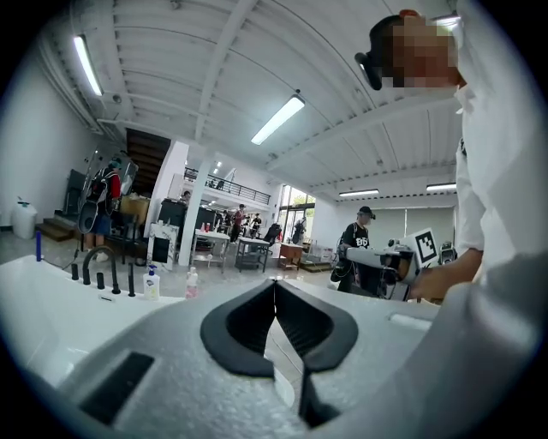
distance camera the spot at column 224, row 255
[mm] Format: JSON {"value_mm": 2748}
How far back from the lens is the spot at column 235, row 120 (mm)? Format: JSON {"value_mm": 2027}
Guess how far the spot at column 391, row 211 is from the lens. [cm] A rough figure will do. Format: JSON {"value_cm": 396}
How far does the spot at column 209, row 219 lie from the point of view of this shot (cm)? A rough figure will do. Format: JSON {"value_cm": 297}
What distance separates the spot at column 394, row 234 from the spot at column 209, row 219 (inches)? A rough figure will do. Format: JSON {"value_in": 244}
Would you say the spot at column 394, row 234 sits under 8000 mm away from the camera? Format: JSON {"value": true}
